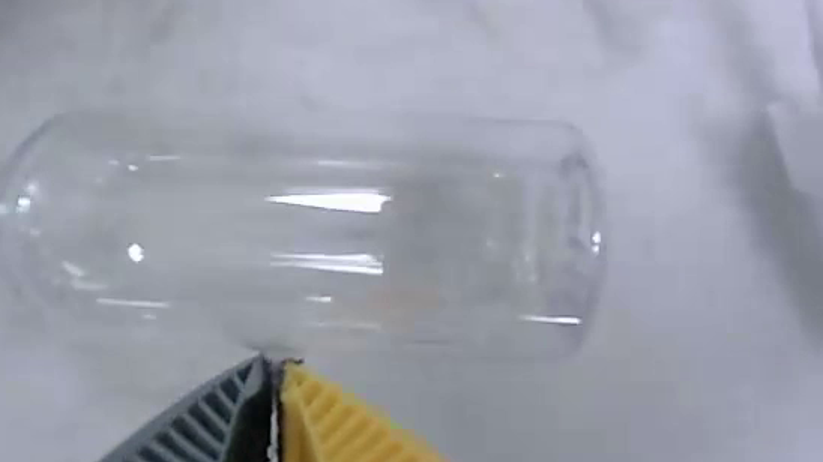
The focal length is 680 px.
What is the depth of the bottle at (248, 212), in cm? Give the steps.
Actual span: about 5.1 cm
Opposite edges: (245, 344), (250, 130)
Span in the image = sqrt((250 - 245)^2 + (344 - 130)^2) = 214 px
Distance = focal length * actual span / span in the image = 680 * 5.1 / 214 = 16.2 cm
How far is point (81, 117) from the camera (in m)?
0.150
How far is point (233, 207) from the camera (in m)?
0.152
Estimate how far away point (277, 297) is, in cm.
15.7
